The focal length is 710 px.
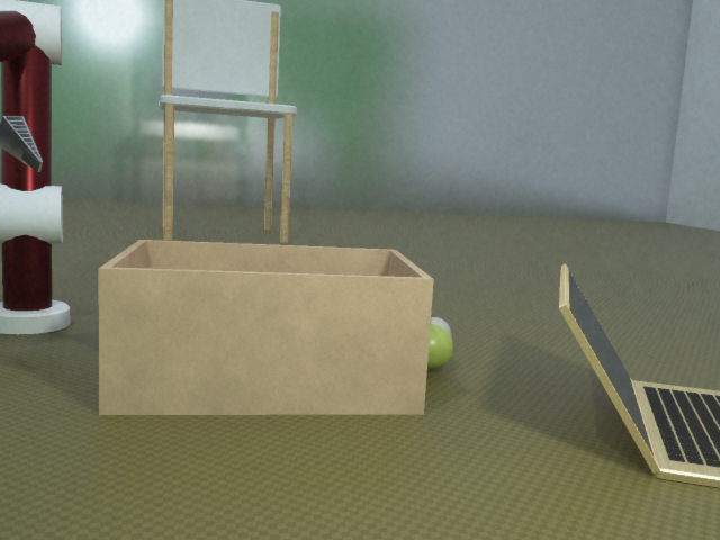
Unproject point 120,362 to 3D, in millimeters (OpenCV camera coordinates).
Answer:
(-270, 105, 819)

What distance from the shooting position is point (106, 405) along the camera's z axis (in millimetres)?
824

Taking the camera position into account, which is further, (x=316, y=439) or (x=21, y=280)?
(x=21, y=280)

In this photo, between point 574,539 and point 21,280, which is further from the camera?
point 21,280

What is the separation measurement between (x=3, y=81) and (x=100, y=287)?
543mm

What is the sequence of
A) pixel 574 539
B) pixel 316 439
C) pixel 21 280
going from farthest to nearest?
1. pixel 21 280
2. pixel 316 439
3. pixel 574 539

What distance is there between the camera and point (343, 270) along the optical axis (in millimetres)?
1087

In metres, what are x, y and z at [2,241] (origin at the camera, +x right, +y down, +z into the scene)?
(-0.556, -0.045, 1.136)

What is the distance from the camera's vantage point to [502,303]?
5.242 ft

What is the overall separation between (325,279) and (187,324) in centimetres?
16.5

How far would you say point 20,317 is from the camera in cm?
112.5

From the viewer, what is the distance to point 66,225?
2.570 metres

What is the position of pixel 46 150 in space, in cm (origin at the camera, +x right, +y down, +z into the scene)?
(-50.0, -19.1, 116.1)

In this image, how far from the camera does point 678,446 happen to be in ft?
2.547

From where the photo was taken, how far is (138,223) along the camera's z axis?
9.088 feet

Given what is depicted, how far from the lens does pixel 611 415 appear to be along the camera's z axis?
90.1cm

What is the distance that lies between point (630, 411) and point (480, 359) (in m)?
0.395

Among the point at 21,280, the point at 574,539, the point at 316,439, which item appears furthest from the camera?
the point at 21,280

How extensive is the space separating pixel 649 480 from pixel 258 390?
44.3cm

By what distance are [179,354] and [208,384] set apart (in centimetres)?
4.8

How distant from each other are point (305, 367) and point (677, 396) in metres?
0.513

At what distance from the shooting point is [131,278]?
804mm
